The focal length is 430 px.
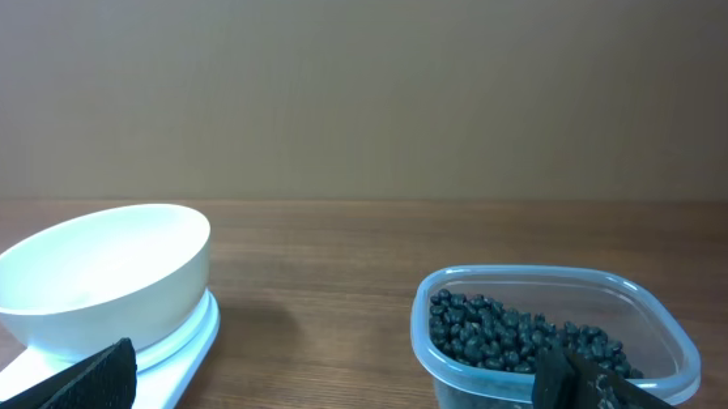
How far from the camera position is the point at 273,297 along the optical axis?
42.6cm

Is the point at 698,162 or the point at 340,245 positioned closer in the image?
the point at 340,245

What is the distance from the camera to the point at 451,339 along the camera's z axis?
0.279 metres

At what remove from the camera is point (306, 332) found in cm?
37.7

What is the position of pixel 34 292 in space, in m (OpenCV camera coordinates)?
(-0.271, 0.072, 0.331)

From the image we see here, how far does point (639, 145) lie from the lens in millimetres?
563

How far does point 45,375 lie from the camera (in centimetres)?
29.9

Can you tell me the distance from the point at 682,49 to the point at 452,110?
26.6 centimetres

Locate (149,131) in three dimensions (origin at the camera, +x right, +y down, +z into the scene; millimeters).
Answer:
(-334, -114, 644)

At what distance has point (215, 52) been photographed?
583mm

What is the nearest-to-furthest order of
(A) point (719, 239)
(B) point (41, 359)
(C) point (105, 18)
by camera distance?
(B) point (41, 359) < (A) point (719, 239) < (C) point (105, 18)

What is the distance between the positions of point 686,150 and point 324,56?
1.581 feet

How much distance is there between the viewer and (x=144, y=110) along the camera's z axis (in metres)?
0.631

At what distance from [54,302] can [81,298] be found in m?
0.022

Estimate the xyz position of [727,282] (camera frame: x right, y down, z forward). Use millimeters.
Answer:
(344, 75, 415)

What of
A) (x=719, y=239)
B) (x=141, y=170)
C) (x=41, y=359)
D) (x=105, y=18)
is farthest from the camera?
(x=141, y=170)

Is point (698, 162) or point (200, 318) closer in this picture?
point (200, 318)

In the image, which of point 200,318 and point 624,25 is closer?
point 200,318

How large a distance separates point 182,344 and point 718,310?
1.492ft

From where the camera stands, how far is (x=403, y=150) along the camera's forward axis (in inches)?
23.88

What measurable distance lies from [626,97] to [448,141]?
220 mm

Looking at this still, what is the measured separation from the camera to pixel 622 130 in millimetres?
558

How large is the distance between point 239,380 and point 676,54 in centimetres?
59.2
